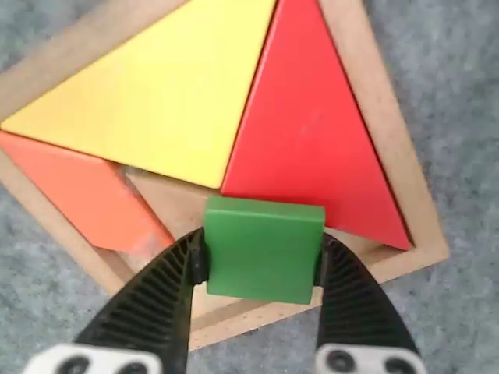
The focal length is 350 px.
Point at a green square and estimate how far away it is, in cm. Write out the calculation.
Position in the image: (266, 234)
Edge pixels: (208, 245), (316, 256)
Apparent span = √((316 - 208)² + (256 - 245)²) = 109 px
Physical span ≈ 3.5 cm
Distance = focal length × physical span / apparent span = 350 × 3.5 / 109 = 11.2 cm
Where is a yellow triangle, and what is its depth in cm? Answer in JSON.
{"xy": [163, 101], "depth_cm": 10.3}
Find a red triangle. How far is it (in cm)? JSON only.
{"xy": [312, 133], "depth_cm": 10.7}
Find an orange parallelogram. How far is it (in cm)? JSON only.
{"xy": [70, 195], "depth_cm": 12.1}
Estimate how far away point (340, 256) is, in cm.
10.9
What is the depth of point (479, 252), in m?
0.14
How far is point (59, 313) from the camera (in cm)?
16.1
